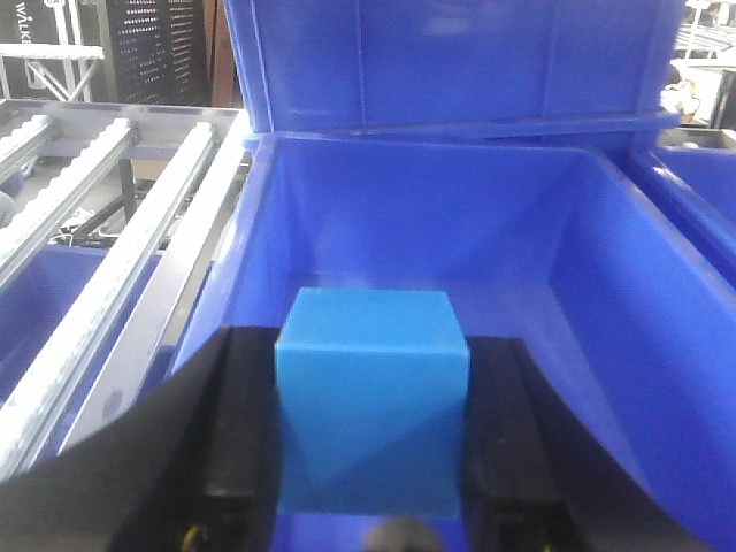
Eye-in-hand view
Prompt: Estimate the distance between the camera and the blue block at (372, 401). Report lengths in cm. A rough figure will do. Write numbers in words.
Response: ten centimetres

